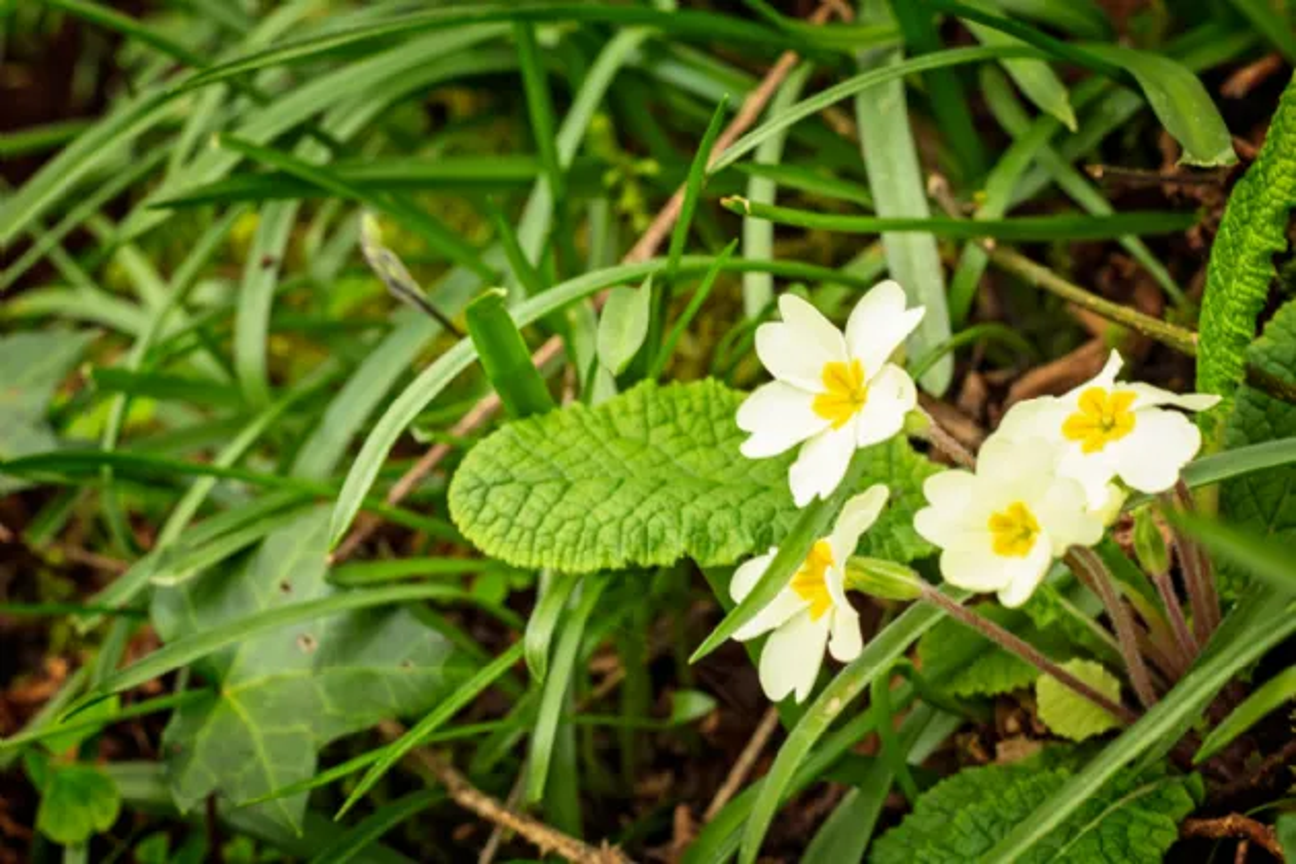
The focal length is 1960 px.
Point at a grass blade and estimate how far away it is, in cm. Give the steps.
Pixel: (433, 721)
Opposite edges: (336, 817), (519, 642)
Apparent size = √((519 - 336)² + (817 - 642)²) = 253 px
True size ≈ 3.7 cm
Distance from the camera = focal length × true size / apparent size = 1960 × 3.7 / 253 = 28.7 cm
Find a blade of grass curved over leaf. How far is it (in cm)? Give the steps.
Pixel: (465, 358)
Opposite edges: (338, 494), (823, 268)
Apparent size = √((823 - 338)² + (494 - 268)²) = 535 px
True size ≈ 8.0 cm
Distance from the camera = focal length × true size / apparent size = 1960 × 8.0 / 535 = 29.3 cm
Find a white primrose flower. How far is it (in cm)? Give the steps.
Pixel: (830, 387)
Opposite edges: (793, 496), (891, 282)
Apparent size = √((891 - 793)² + (496 - 282)²) = 235 px
True size ≈ 3.1 cm
Distance from the camera = focal length × true size / apparent size = 1960 × 3.1 / 235 = 25.9 cm
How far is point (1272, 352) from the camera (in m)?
0.276
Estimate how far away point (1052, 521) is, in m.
0.234
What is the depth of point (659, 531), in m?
0.274
